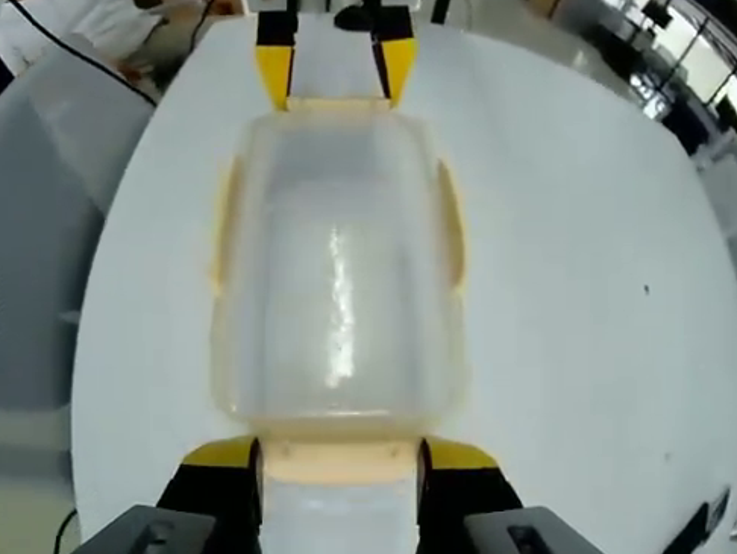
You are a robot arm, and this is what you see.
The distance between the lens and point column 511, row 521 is 2.0 inches.
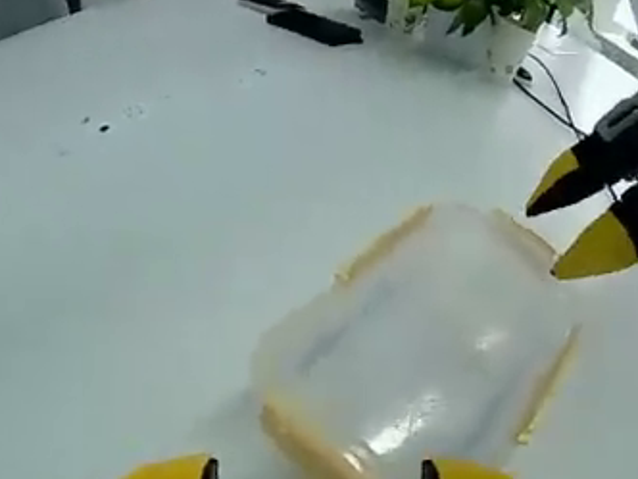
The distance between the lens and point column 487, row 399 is 8.8 inches.
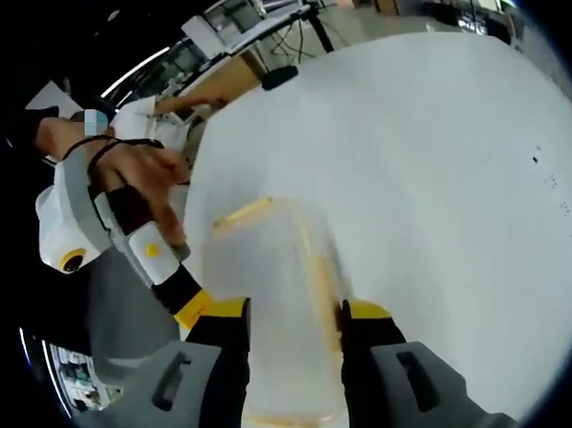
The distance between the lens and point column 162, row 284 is 3.4 inches.
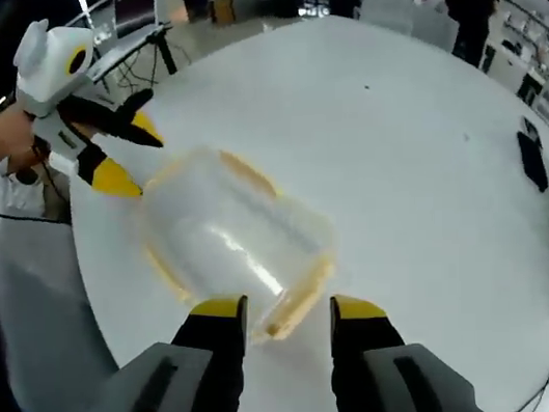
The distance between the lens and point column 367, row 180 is 9.6 inches.
